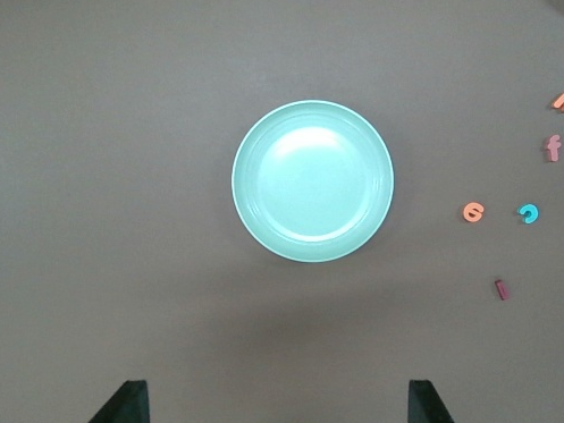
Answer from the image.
Straight-line distance, the surface at (304, 26) to the green plate at (313, 180)?
1) 18.8cm 2) 8.7cm
1
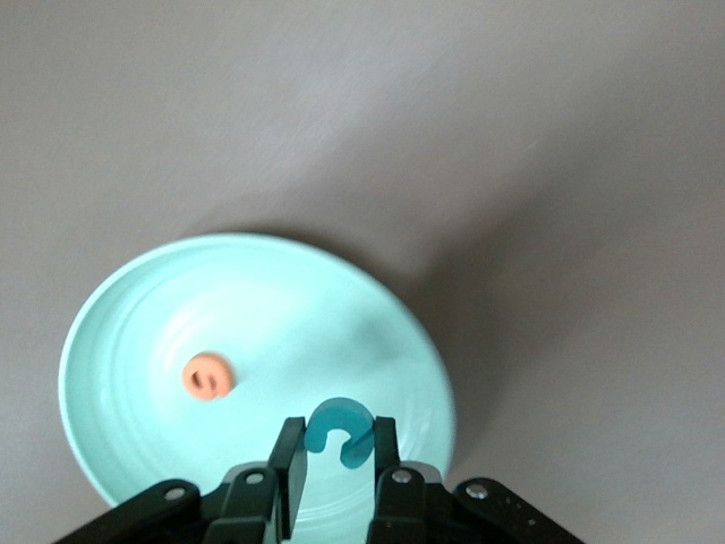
Straight-line distance, the surface at (290, 519) to the green plate at (136, 340)?
1) 22.3cm 2) 14.4cm
2
